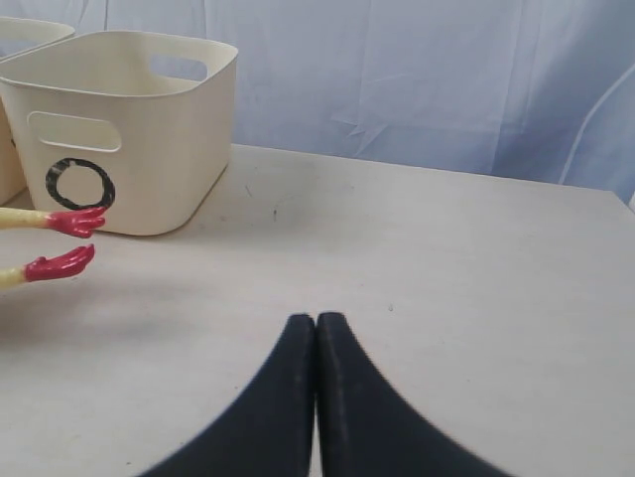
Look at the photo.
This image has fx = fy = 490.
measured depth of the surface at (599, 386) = 37.0 cm
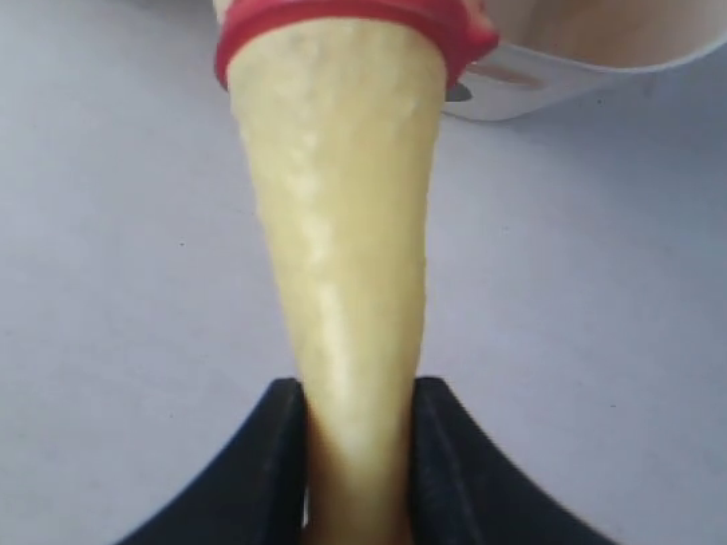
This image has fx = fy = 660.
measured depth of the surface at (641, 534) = 35.7 cm
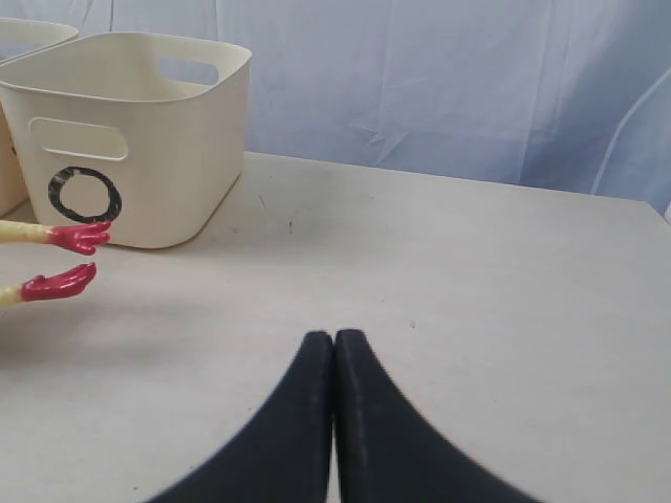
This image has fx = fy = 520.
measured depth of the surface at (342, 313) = 42.8 cm
